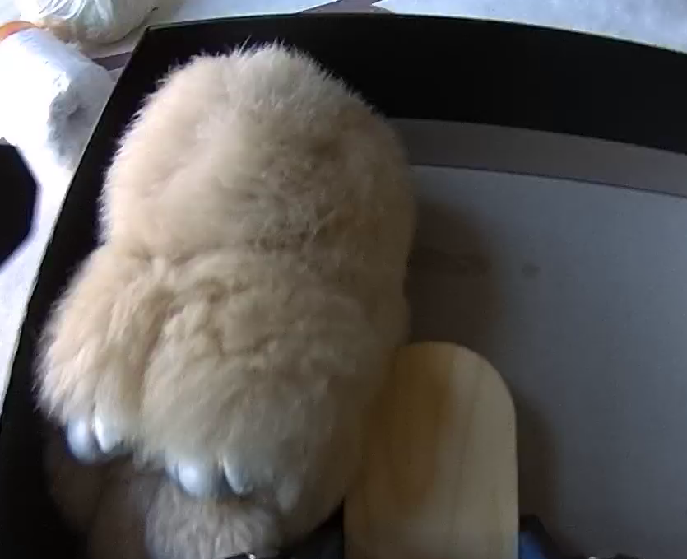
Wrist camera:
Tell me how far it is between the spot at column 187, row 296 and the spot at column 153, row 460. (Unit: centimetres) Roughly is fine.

3 cm

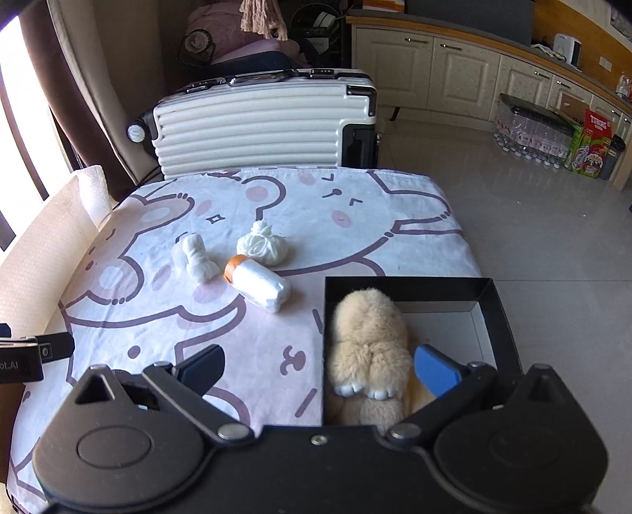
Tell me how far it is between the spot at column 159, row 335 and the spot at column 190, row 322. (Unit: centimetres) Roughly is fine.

5 cm

